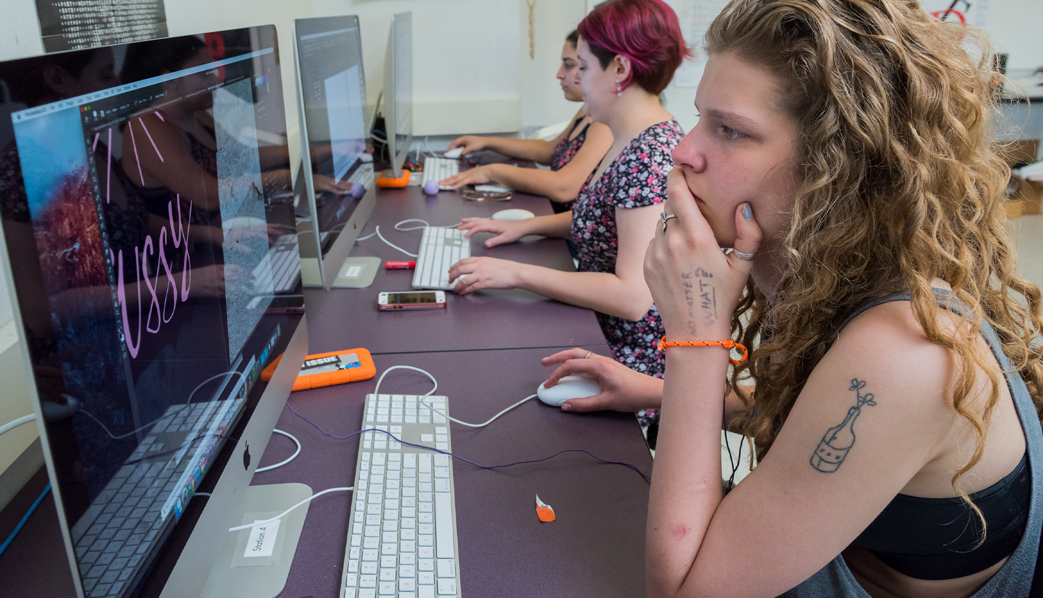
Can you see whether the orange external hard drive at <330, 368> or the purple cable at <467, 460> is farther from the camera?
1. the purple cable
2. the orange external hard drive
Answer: 2
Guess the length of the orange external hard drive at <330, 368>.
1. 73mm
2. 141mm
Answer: 2
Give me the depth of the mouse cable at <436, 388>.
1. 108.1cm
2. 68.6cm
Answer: 1
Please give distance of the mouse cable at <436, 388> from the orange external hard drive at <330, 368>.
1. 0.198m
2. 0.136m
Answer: 2
